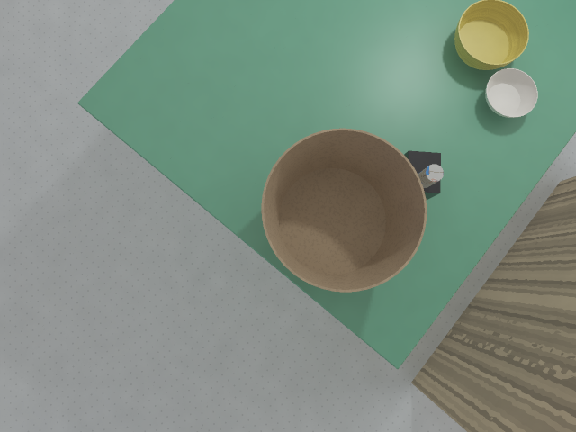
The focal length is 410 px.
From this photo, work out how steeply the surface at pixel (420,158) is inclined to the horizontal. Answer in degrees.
~0°

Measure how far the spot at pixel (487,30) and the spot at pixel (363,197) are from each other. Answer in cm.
~39.5 centimeters

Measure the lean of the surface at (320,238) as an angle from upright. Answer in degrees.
~90°

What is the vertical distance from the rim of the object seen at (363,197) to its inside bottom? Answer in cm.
~13.9 centimeters

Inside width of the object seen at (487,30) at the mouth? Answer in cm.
~12.0 centimeters

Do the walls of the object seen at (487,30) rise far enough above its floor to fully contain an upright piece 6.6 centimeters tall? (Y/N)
N

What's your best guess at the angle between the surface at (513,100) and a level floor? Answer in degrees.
~0°

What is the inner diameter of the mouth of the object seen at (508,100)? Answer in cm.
~8.8 centimeters

